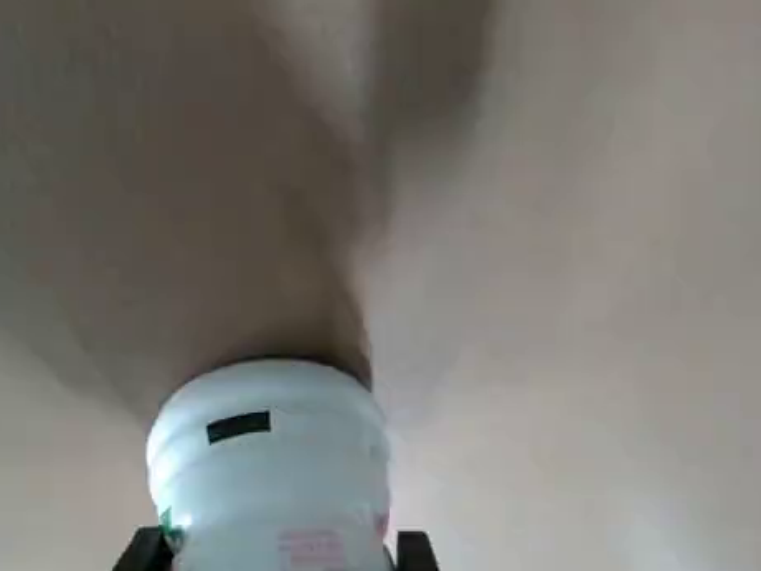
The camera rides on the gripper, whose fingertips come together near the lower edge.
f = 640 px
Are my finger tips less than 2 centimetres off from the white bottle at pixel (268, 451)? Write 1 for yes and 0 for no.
0
